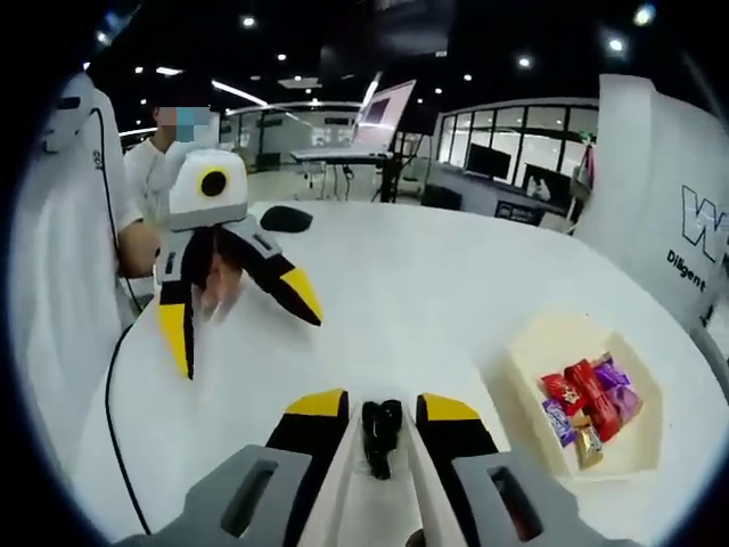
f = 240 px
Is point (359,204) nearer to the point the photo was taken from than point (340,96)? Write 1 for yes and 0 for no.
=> 1
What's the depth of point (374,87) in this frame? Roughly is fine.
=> 388 centimetres.
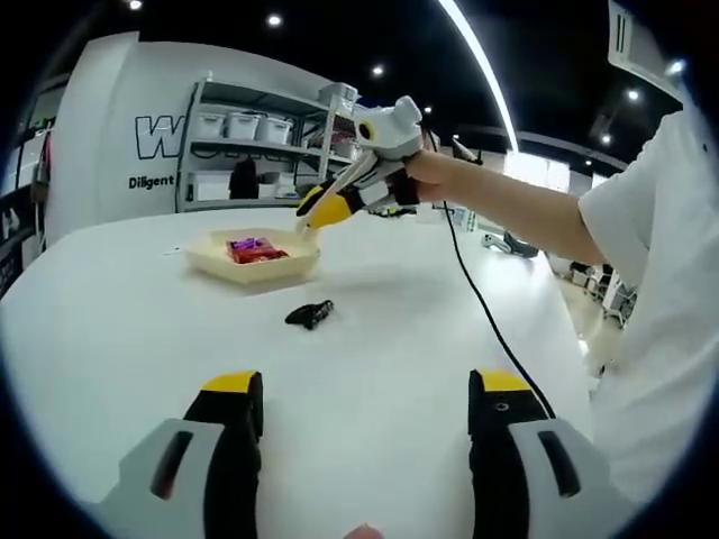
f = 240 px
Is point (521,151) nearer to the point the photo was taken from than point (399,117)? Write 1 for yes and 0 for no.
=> 0
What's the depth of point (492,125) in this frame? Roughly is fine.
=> 384 centimetres.
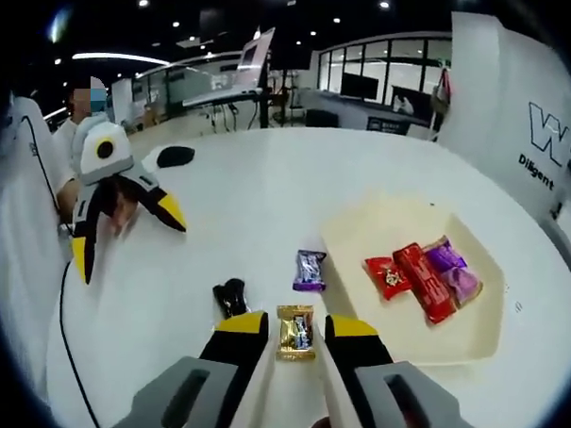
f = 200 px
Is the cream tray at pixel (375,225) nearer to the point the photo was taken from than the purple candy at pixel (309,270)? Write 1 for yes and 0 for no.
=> 0
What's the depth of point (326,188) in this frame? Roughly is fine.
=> 30 centimetres.
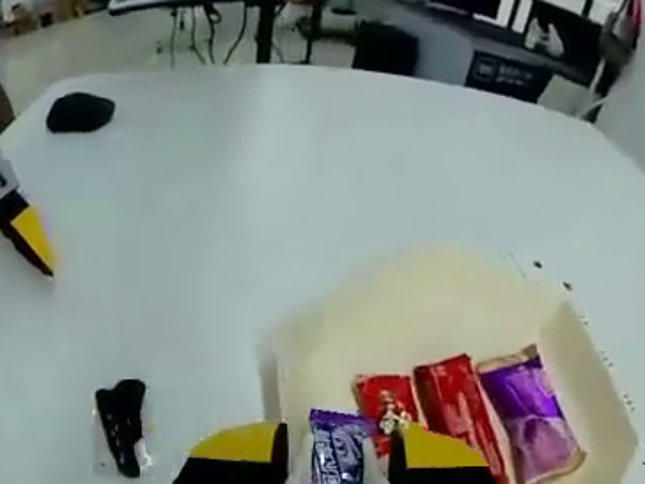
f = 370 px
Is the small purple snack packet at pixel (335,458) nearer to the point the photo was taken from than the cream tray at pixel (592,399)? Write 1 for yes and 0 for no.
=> 1
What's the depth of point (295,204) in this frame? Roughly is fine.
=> 30 centimetres.
